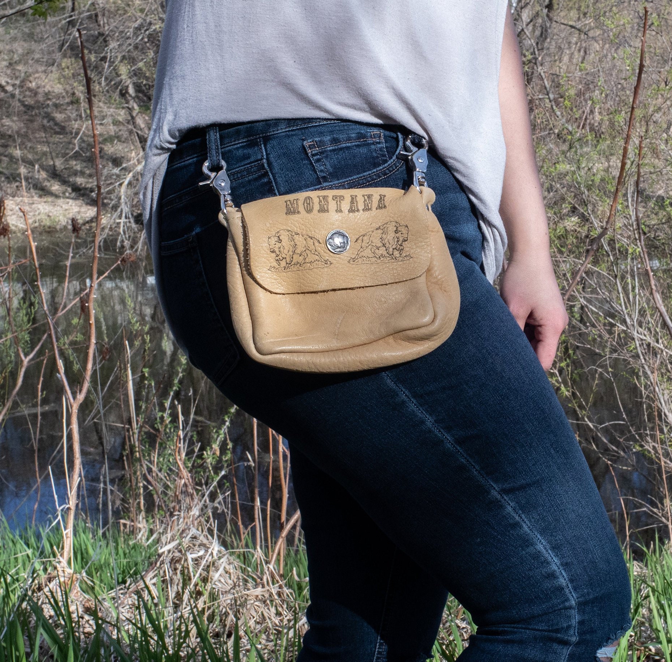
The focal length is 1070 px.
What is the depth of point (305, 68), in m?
0.934
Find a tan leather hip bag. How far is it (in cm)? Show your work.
Position in the image: (338, 274)
Endpoints: (227, 260), (459, 291)
Size in pixels = √((459 − 227)² + (291 − 260)²) = 234 px
Actual size ≈ 19.8 cm
Depth = focal length × actual size ÷ size in pixels = 1070 × 19.8 ÷ 234 = 90.5 cm
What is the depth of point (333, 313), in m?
0.907
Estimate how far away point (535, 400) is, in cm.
90.1
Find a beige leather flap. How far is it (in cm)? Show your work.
Position in the image: (339, 226)
Endpoints: (244, 247), (428, 233)
Size in pixels = √((428 − 244)² + (247 − 233)²) = 185 px
Actual size ≈ 15.7 cm
Depth = focal length × actual size ÷ size in pixels = 1070 × 15.7 ÷ 185 = 90.8 cm
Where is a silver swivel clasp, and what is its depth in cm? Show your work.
Position in the image: (416, 158)
Endpoints: (413, 136), (419, 190)
Size in pixels = √((419 − 413)² + (190 − 136)²) = 54 px
Actual size ≈ 4.8 cm
Depth = focal length × actual size ÷ size in pixels = 1070 × 4.8 ÷ 54 = 95.1 cm
